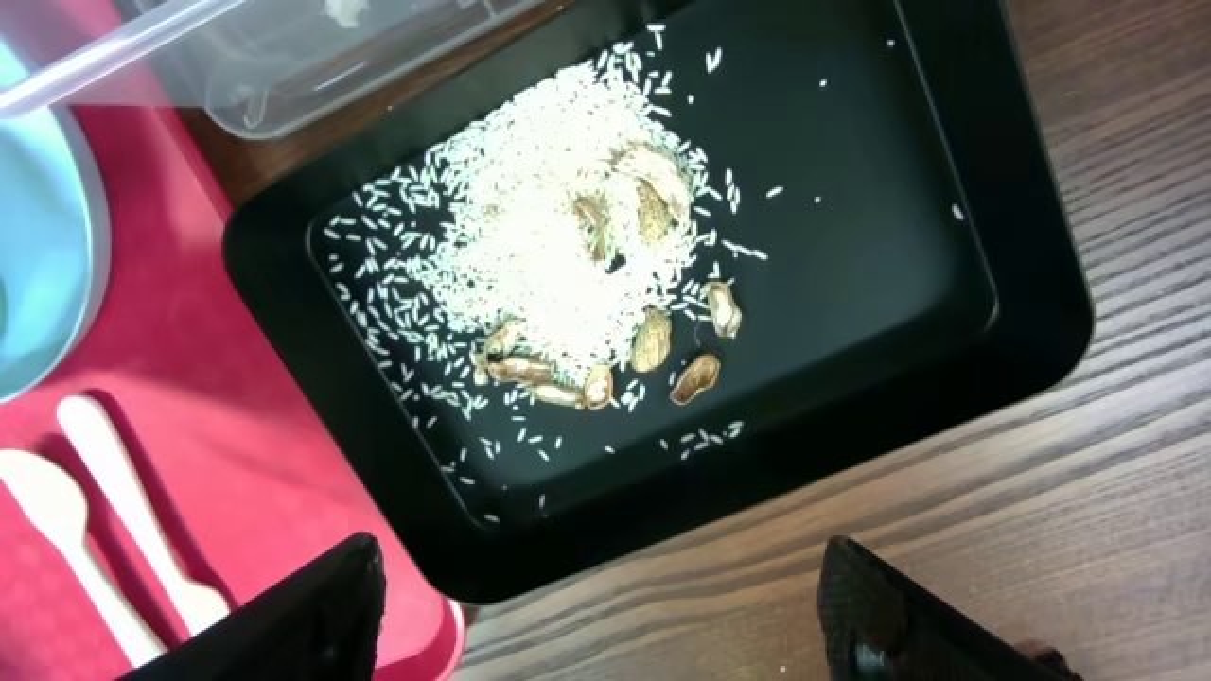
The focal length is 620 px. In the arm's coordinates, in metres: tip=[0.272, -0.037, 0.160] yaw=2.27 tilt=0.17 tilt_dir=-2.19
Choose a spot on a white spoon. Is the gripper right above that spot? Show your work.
White spoon: pixel (44, 488)
Spot straight below the gripper: (619, 321)
Offset right in the image ≈ -0.273 m
Offset up in the image ≈ -0.088 m
Image right, in the arm's axes = (cos(yaw), sin(yaw)) = (cos(2.27), sin(2.27)) = (-0.644, 0.765)
Image up, in the arm's axes = (-sin(yaw), cos(yaw)) = (-0.765, -0.644)
Move = offset right × image right + offset up × image up = -0.273 × (-0.644, 0.765) + (-0.088) × (-0.765, -0.644) = (0.243, -0.152) m
Goal = tip + move = (0.272, -0.037) + (0.243, -0.152) = (0.515, -0.189) m
Distance to move = √(0.243² + (-0.152)²) = 0.287 m
Lined up (within 0.02 m)? 0.287 ≥ 0.02, so no
